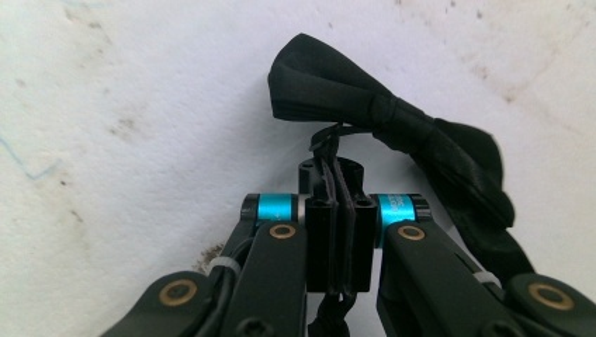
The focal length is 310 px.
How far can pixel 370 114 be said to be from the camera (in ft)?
0.31

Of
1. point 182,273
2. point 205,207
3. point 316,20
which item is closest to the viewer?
point 182,273

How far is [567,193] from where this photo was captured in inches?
5.18

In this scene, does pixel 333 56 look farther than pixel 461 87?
No

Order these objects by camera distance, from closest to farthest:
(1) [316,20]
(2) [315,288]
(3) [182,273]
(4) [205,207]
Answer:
(3) [182,273] < (2) [315,288] < (4) [205,207] < (1) [316,20]

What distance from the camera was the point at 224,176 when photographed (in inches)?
5.12

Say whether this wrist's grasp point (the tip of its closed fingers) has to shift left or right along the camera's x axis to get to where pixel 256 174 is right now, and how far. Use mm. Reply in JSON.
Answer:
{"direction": "left", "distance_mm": 27}

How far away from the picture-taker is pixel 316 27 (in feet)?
0.49

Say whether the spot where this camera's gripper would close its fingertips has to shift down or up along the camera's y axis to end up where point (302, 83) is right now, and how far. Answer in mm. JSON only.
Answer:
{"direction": "up", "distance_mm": 33}

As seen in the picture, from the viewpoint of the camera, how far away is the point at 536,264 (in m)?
0.12

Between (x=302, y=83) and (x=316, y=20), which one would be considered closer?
(x=302, y=83)

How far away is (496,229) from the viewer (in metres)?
0.10

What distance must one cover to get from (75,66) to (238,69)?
76 millimetres

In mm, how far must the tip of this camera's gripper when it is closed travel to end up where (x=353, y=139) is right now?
31

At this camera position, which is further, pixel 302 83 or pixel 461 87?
pixel 461 87

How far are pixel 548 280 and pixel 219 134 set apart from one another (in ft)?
0.39

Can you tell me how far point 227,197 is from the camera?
5.04 inches

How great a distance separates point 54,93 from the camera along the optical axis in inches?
5.40

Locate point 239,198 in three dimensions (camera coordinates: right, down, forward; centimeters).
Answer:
(-2.4, 1.3, 12.8)

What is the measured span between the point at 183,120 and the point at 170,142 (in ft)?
0.04

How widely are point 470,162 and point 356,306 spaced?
63 millimetres

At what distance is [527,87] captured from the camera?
0.470ft

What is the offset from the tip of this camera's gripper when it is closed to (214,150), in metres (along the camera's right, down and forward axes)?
(-0.046, -0.015, 0.019)

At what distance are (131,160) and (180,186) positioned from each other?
0.081 feet

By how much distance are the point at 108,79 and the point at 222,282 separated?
0.12 m

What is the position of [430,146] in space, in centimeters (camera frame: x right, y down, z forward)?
(4.2, -0.7, 9.6)

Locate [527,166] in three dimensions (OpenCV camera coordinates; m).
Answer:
(0.102, -0.001, 0.134)
